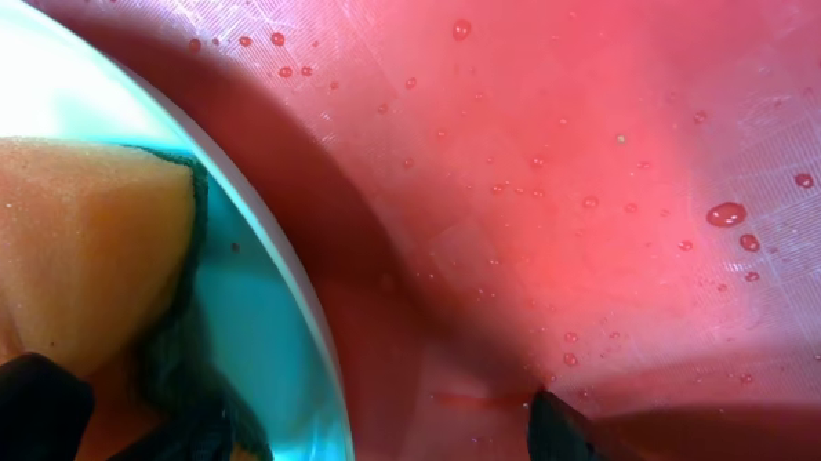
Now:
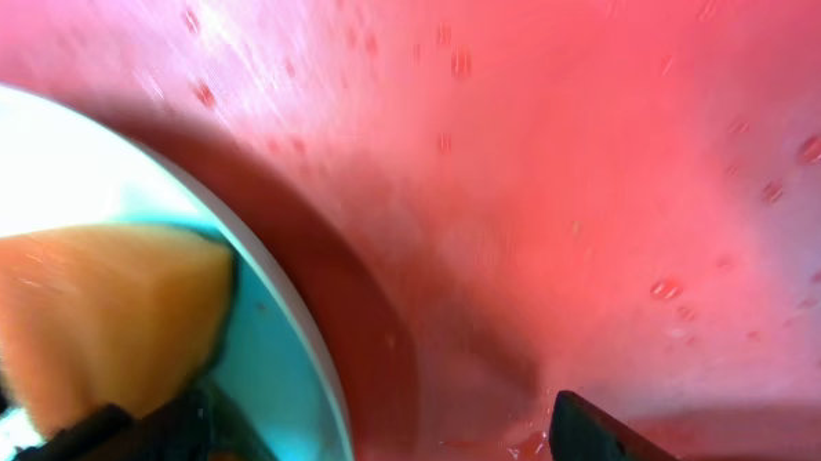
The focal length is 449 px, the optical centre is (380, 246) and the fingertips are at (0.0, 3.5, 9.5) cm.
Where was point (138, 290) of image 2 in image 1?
[62, 211]
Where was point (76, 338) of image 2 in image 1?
out of view
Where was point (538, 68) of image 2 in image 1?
out of view
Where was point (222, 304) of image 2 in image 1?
[183, 237]
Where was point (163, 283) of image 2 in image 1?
[94, 203]
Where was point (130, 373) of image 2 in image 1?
[59, 316]
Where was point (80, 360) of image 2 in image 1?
[0, 302]
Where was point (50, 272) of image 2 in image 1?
out of view
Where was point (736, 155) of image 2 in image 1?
out of view
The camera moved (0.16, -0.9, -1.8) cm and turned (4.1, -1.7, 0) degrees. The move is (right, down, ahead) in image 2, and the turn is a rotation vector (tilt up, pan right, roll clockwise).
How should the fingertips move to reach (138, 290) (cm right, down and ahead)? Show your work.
In image 1: (62, 211)
Lens distortion: small
Without the rotation = (62, 211) rotated by (-4.1, 1.7, 0) degrees = (82, 244)
Shift in x = 82 - 138 = -56 px
Pixels from centre = 82 - 380 = -298 px
Depth = (focal length · move right - pixels from centre · move ahead) / shift = (449 · 0.16 - (-298) · (-1.8)) / (-56) = (71.84 - 536.4) / (-56) = -464.56 / (-56) = 8.3 cm
Right of the camera = (x - centre x) · depth / focal length = (138 - 380) · 8.3 / 449 = -4.5 cm
Down from the camera = (y - centre y) · depth / focal length = (290 - 246) · 8.3 / 449 = 0.8 cm
From the fingertips = (right, down, depth) - fingertips = (-4.5, 0.8, 8.3) - (0.0, 3.5, 9.5) = (-4.5, -2.7, -1.2) cm
Between the fingers? no
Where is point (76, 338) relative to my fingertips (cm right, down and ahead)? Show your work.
In image 1: out of view, so can't triangulate
Depth by eye ≈ 8.8 cm
Right of the camera = (x - centre x) · depth / focal length = (76 - 380) · 8.8 / 449 = -6.0 cm
Down from the camera = (y - centre y) · depth / focal length = (338 - 246) · 8.8 / 449 = 1.8 cm
From the fingertips = (right, down, depth) - fingertips = (-6.0, 1.8, 8.8) - (0.0, 3.5, 9.5) = (-6.0, -1.7, -0.7) cm
Between the fingers? no
